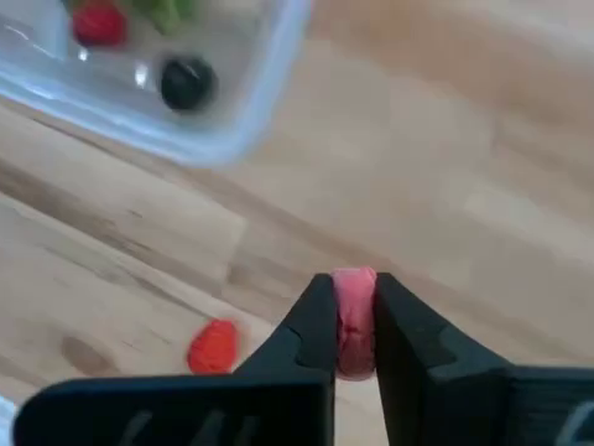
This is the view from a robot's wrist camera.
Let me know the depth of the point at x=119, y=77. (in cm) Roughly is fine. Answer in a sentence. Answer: That's 20 cm.
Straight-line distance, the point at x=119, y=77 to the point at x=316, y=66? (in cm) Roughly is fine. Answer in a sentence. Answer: It comes to 10 cm.
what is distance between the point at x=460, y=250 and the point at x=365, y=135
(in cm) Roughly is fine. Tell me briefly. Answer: 7 cm
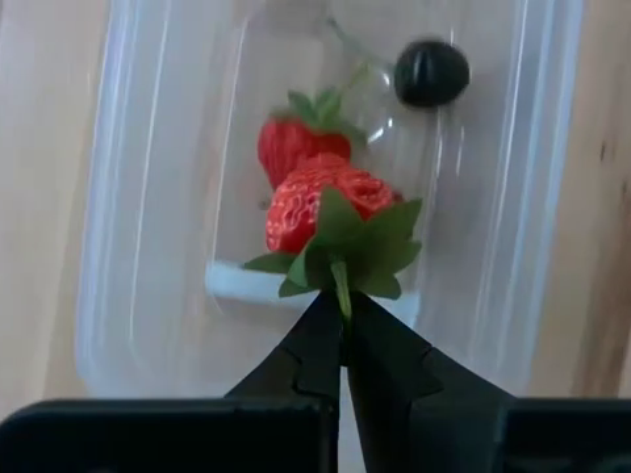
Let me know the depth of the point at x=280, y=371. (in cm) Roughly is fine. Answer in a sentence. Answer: That's 6 cm.
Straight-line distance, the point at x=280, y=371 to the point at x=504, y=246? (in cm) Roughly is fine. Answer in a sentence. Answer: It comes to 13 cm.
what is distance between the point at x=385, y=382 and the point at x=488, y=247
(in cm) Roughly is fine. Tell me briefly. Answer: 11 cm
